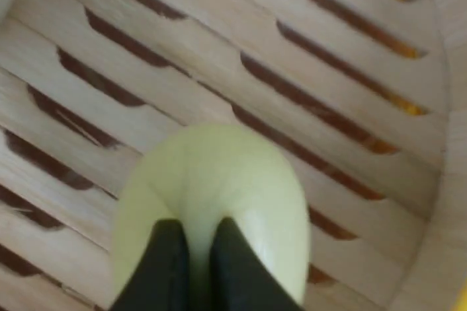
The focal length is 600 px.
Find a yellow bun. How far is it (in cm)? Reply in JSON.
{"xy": [217, 175], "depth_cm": 11.8}
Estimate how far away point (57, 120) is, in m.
0.18
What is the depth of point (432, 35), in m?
0.18
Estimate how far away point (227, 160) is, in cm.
12.0
